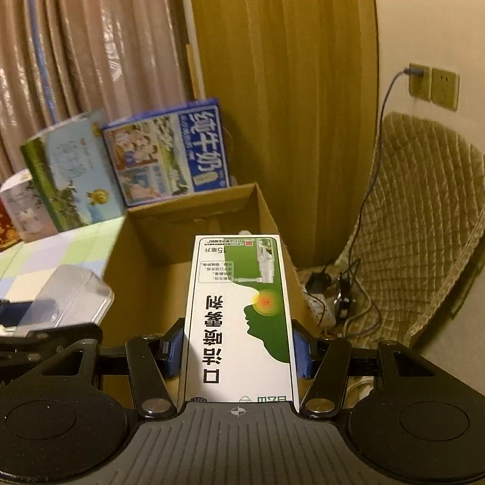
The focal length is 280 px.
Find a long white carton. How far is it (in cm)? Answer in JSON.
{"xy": [237, 346], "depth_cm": 11.8}
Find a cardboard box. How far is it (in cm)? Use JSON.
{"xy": [148, 268], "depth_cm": 47.3}
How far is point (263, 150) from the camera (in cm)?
73.1
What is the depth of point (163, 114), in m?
0.546
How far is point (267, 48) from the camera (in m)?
0.548
